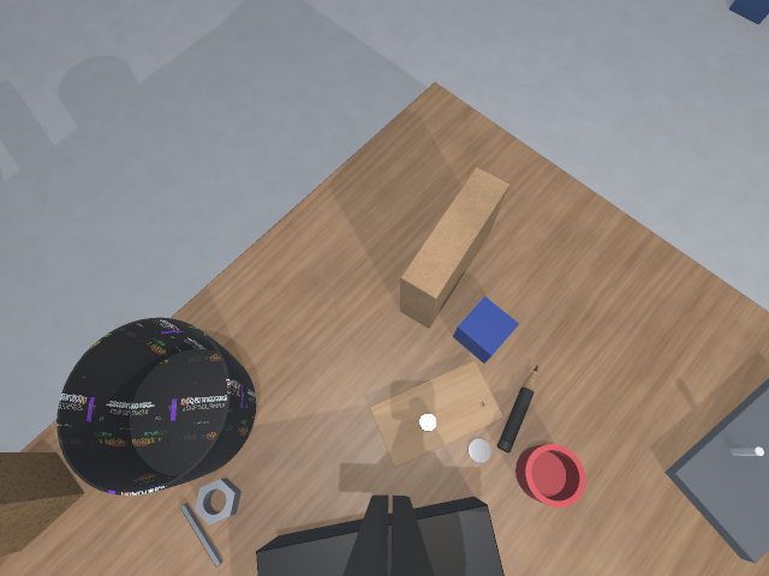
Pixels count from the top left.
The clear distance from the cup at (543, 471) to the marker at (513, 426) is 0.4 inches.
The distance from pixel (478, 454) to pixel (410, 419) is 2.7 inches.
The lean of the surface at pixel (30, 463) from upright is 0°.
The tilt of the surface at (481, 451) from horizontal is 0°.
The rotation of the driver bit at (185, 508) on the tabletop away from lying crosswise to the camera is 50°.
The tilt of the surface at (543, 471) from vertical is 90°.
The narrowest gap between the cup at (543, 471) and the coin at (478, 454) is 0.9 inches.
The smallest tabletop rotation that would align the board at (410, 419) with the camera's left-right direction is 23°.
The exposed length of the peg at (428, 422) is 0.5 inches.
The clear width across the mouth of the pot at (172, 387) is 5.1 inches.
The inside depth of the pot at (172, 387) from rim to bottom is 3.4 inches.
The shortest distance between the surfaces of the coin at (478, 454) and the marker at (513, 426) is 0.2 inches.
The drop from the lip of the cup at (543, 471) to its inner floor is 1.2 inches.
